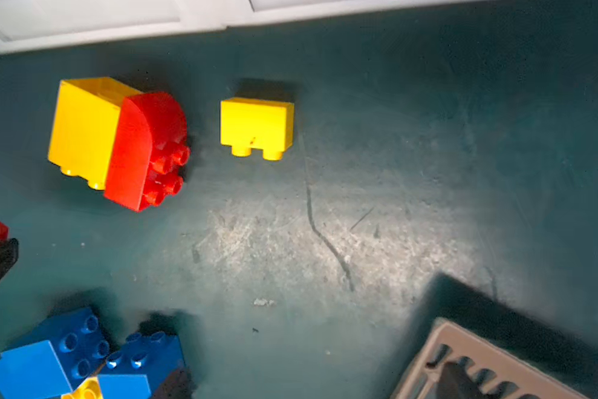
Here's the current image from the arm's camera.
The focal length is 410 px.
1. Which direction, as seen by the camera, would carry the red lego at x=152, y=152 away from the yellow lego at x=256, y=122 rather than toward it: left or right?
left
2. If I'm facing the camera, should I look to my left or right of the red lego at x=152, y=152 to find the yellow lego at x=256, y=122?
left
